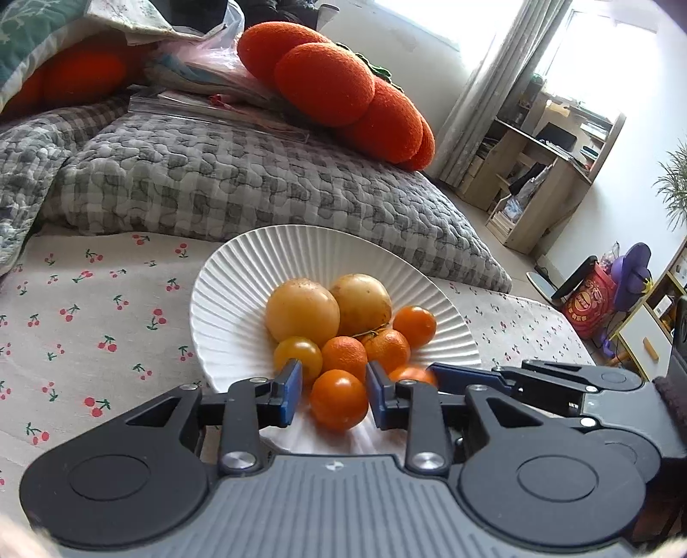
Of the cherry-print cloth at (86, 322) and the point at (484, 108), the one sitting further away is the point at (484, 108).
Along the camera's viewing axis, the grey checked cushion at (258, 180) is 28.1 cm out.
The direct distance between the round orange tomato at (339, 399) and the orange pumpkin pillow at (339, 81) works out to 34.7 cm.
In this image, the depth of the orange pumpkin pillow at (339, 81) is roughly 32.1 cm.
The distance separating the cherry-print cloth at (86, 322) and the point at (472, 192) is roughly 243.6 cm.
